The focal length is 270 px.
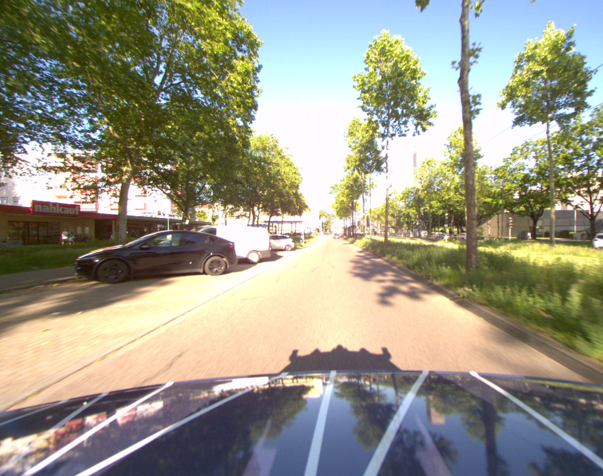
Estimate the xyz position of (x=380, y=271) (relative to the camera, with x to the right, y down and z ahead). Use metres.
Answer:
(3.35, 1.39, 11.02)

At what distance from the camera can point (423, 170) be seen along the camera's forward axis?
138 ft

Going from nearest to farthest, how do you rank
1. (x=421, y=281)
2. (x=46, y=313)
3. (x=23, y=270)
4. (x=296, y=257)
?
(x=46, y=313) → (x=421, y=281) → (x=23, y=270) → (x=296, y=257)

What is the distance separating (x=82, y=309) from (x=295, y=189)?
38.0m

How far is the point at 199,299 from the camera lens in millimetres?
7434

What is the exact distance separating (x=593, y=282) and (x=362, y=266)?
855cm

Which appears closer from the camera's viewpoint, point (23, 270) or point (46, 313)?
point (46, 313)

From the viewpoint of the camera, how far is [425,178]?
1647 inches

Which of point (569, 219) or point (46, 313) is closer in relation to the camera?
point (46, 313)

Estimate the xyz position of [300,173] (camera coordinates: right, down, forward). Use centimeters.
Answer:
(27, -1211, 5126)

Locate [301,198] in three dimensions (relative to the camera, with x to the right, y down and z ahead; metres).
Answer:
(0.50, -7.86, 53.98)

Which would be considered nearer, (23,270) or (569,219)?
(23,270)

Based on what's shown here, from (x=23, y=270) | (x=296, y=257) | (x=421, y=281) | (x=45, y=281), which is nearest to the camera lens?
(x=421, y=281)

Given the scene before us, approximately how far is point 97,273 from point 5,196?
252 feet

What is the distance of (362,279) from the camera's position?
934cm

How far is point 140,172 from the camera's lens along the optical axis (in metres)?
24.5

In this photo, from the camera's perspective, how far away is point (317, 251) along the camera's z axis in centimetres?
2411

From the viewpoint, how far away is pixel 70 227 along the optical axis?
3552cm

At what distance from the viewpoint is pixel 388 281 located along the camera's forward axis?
8823 mm

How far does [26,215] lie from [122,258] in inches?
1143

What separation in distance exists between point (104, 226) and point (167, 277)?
39.7 meters

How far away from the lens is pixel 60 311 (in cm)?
650

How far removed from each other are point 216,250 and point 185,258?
3.34 ft
